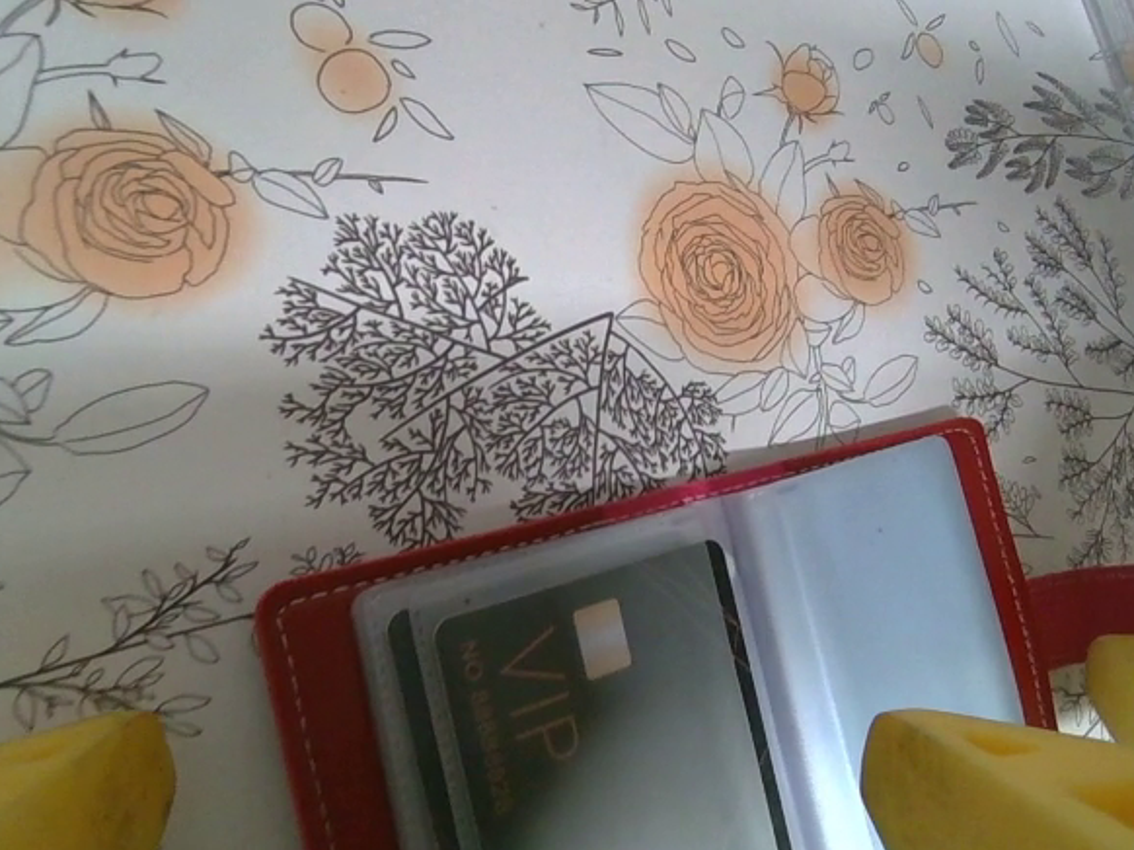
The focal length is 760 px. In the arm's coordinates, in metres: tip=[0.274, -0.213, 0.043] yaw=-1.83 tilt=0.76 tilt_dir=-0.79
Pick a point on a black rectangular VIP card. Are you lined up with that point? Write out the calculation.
Black rectangular VIP card: at (622, 794)
Spot straight below the gripper: (490, 721)
Error right in the picture ≈ 0.022 m
Error up in the picture ≈ -0.013 m
Picture right, in the arm's axes = (cos(yaw), sin(yaw)) = (cos(-1.83), sin(-1.83)) = (-0.256, -0.967)
Picture up, in the arm's axes = (-sin(yaw), cos(yaw)) = (0.967, -0.256)
Move = error right × picture right + error up × picture up = 0.022 × (-0.256, -0.967) + (-0.013) × (0.967, -0.256) = (-0.018, -0.018) m
Goal = tip + move = (0.274, -0.213) + (-0.018, -0.018) = (0.256, -0.231) m
Distance to move = √((-0.018)² + (-0.018)²) = 0.025 m
Lined up (within 0.02 m)? 0.025 ≥ 0.02, so no
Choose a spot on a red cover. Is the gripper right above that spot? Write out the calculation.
Red cover: at (1055, 617)
Spot straight below the gripper: (490, 721)
Error right in the picture ≈ 0.137 m
Error up in the picture ≈ 0.011 m
Picture right, in the arm's axes = (cos(yaw), sin(yaw)) = (cos(-1.83), sin(-1.83)) = (-0.256, -0.967)
Picture up, in the arm's axes = (-sin(yaw), cos(yaw)) = (0.967, -0.256)
Move = error right × picture right + error up × picture up = 0.137 × (-0.256, -0.967) + 0.011 × (0.967, -0.256) = (-0.024, -0.135) m
Goal = tip + move = (0.274, -0.213) + (-0.024, -0.135) = (0.250, -0.348) m
Distance to move = √((-0.024)² + (-0.135)²) = 0.137 m
Lined up (within 0.02 m)? 0.137 ≥ 0.02, so no
